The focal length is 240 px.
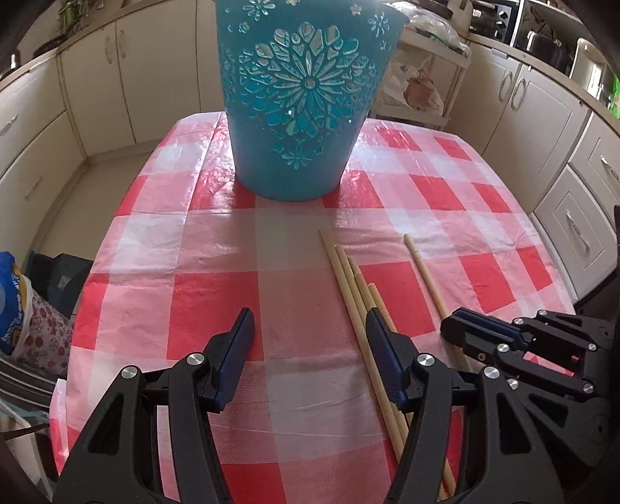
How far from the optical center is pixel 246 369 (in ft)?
0.365

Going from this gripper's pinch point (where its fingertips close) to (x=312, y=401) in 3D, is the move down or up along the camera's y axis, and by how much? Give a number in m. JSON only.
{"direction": "down", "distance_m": 0.042}

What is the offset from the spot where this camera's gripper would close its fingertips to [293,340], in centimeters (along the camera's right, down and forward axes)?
(-0.8, 1.4, -0.6)

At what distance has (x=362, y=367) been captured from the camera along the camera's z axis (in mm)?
119

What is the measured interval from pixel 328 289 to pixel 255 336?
0.053 m

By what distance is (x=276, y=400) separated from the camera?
103 millimetres

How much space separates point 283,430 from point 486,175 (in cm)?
40.4

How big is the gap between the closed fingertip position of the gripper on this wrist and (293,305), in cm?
1.1

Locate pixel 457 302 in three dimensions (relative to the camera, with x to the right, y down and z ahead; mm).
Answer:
(112, 37, 152)

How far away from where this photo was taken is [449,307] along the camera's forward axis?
149 mm

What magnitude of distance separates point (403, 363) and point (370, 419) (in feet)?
0.175

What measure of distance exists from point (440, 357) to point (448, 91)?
3.255 feet

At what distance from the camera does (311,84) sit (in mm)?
107

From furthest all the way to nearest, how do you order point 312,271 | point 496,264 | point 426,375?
point 496,264
point 312,271
point 426,375

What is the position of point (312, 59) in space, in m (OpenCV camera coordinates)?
(0.002, -0.099, 0.093)

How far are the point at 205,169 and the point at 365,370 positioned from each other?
0.690 ft

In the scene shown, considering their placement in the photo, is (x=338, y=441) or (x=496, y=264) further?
(x=496, y=264)

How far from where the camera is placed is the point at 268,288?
5.59 inches

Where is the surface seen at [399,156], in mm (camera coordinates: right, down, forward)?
(112, -118, 262)

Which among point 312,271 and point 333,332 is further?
point 312,271

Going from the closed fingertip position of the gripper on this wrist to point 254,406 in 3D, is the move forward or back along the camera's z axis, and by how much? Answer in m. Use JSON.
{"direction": "back", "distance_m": 0.031}

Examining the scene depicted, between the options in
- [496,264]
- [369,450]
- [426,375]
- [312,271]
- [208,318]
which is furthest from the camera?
[496,264]

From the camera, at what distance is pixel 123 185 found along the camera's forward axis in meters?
0.774

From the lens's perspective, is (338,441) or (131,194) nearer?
(338,441)

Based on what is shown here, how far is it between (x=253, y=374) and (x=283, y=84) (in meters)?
0.156

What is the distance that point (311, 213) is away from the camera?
0.185 metres

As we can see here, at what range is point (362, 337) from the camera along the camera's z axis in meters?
0.129
